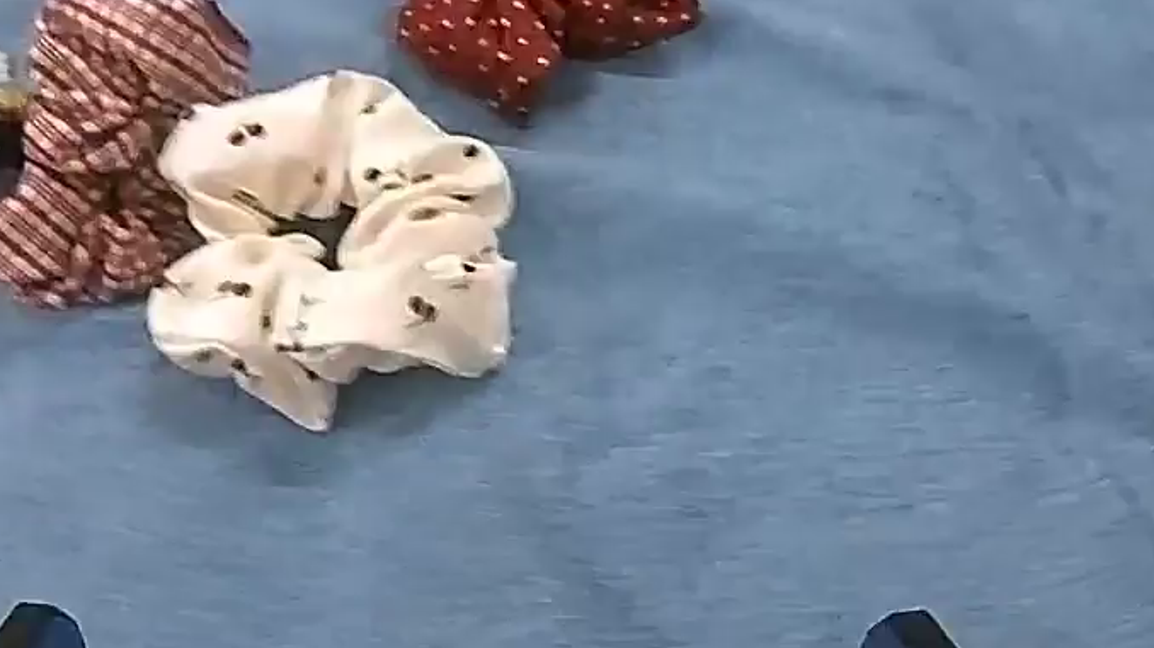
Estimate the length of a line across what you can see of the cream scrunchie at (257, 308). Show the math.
True size ≈ 8.0 cm
Edge pixels: (319, 429), (350, 72)
Size in the image = √((350 − 319)² + (429 − 72)²) = 358 px
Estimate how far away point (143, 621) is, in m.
0.202
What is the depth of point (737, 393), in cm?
23.8
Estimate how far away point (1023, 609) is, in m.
0.195
